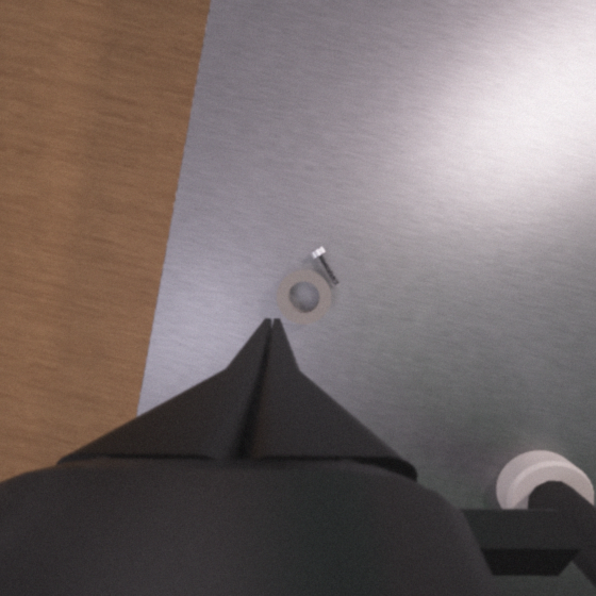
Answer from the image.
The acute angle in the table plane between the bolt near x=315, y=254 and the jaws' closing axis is 58 degrees.
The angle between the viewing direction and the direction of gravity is 7 degrees.
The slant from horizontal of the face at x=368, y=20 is 0 degrees.
